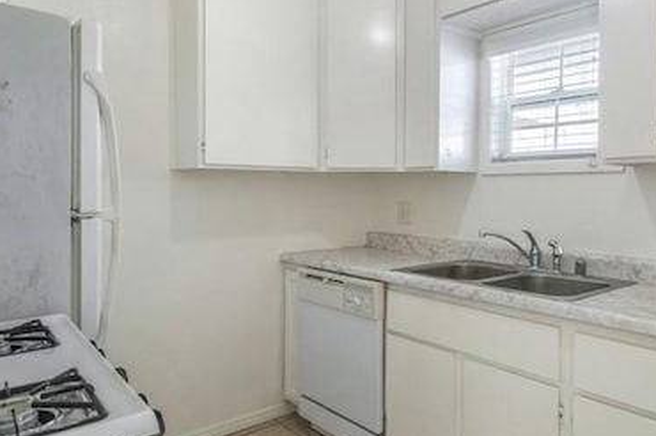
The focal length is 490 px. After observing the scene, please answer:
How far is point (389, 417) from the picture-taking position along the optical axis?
2.13 metres

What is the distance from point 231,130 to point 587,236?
165 centimetres

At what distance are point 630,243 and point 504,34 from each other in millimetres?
1178

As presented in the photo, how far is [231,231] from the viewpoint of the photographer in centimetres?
266

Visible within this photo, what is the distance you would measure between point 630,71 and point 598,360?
958 millimetres

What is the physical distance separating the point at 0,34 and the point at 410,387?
1.81 m

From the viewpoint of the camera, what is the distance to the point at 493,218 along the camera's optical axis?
2.39 meters

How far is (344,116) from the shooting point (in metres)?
2.53

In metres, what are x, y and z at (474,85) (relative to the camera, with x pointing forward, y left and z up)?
(2.46, -0.76, 0.69)

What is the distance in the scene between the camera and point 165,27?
2.43m

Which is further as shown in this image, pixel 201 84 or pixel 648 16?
pixel 201 84

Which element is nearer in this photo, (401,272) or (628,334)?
(628,334)

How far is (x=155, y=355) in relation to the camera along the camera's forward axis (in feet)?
8.08

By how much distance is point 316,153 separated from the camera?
257 cm

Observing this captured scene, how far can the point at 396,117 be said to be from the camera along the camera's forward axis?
8.08 feet

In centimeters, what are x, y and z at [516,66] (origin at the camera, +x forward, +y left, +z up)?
(234, -95, 76)

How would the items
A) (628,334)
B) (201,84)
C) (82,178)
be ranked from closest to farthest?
(628,334)
(82,178)
(201,84)

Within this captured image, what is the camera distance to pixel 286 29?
2446 millimetres

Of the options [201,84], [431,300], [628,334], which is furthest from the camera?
[201,84]

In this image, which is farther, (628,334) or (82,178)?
(82,178)

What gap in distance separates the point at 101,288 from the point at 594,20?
2.17 meters

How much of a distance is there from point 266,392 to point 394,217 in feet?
4.03

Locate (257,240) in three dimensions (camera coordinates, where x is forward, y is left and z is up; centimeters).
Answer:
(274, 37, -12)
